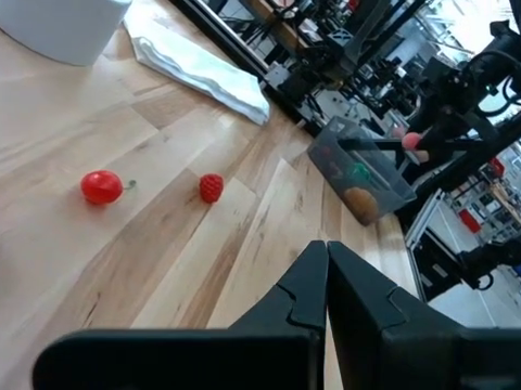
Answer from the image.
Quick question: does the red berry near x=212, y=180 need to move left to line up with the motionless gripper?
1: Yes 2: No
2: No
left or right: gripper position relative to the red cherry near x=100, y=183 in the image?
1: left 2: right
2: right
